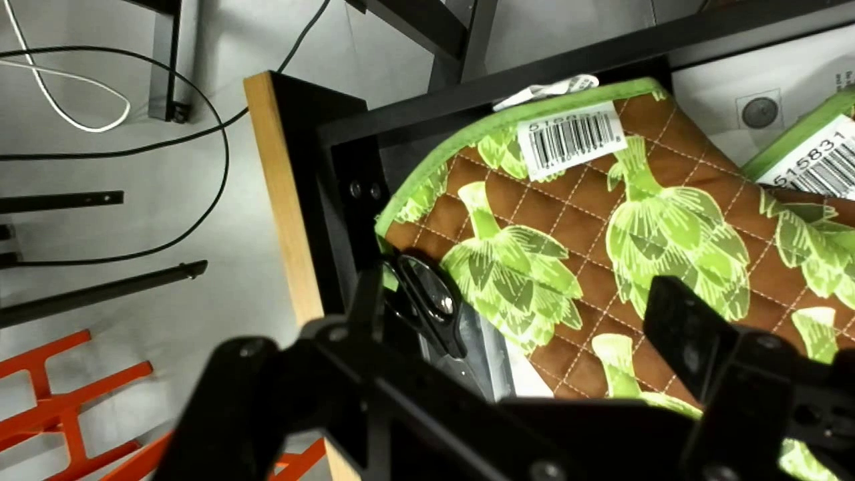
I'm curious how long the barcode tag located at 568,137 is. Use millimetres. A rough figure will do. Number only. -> 48
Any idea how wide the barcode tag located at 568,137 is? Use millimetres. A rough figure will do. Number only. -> 26
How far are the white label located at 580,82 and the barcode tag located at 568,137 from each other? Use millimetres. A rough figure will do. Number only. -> 27
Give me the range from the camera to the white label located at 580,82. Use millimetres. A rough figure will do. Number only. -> 240
